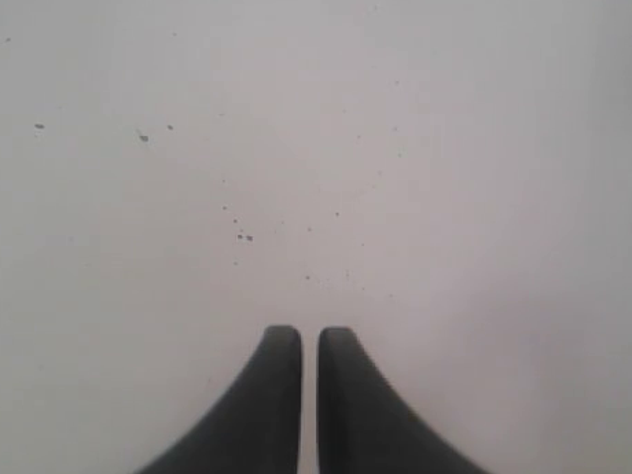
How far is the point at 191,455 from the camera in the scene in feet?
0.24

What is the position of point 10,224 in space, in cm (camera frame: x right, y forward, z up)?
(-24.2, 53.9, 1.0)

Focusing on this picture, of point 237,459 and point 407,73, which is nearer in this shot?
point 237,459

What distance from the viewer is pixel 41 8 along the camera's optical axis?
0.53 meters

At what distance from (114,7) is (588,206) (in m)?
0.47

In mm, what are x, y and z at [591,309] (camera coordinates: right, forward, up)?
(273, 677, -72)

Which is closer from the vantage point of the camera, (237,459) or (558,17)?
(237,459)

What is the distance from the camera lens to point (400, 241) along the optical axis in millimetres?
624

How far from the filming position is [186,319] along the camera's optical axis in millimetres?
585

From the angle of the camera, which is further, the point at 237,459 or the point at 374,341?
the point at 374,341

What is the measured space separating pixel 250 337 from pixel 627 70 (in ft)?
1.45

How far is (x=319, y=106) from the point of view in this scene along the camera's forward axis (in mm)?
589

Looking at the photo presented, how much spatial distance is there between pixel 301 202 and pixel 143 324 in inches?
6.73

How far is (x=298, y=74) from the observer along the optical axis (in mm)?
581

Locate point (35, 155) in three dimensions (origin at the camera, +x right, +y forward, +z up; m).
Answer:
(-0.222, 0.537, 0.064)

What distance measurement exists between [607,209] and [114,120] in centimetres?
47.2

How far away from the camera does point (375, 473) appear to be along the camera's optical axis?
68 mm

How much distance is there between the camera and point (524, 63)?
63.2 centimetres

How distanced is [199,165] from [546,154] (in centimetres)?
32.8

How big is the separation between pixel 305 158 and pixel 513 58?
219mm

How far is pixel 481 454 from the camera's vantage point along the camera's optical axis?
664 millimetres
